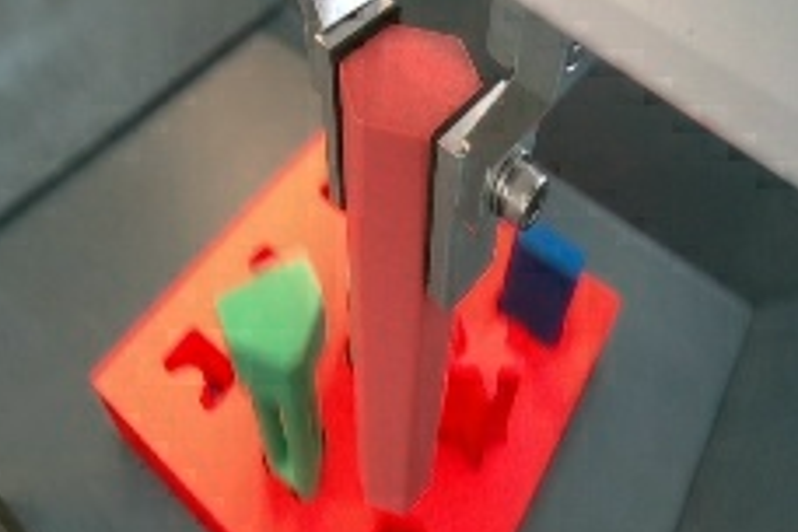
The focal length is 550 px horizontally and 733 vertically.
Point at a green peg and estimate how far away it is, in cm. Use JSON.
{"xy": [274, 327], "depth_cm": 20.6}
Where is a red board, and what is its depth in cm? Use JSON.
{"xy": [169, 390], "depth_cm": 31.0}
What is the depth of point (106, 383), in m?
0.311
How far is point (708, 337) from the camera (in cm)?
39.4
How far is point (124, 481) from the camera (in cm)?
33.7
